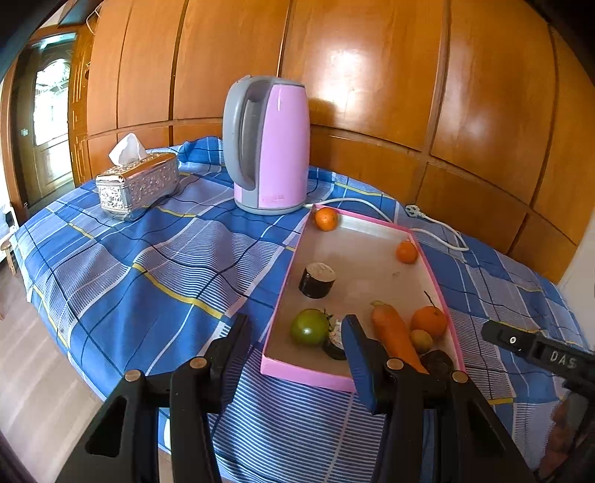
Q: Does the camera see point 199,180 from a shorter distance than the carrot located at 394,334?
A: No.
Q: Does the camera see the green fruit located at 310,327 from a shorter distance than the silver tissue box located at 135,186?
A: Yes.
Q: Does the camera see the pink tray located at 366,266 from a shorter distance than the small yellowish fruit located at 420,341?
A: No.
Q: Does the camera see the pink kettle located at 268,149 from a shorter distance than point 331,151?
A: Yes.
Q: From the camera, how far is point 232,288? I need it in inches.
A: The camera is 9.7 inches from point 232,288.
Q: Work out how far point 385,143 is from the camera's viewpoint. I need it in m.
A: I'd say 0.470 meters.
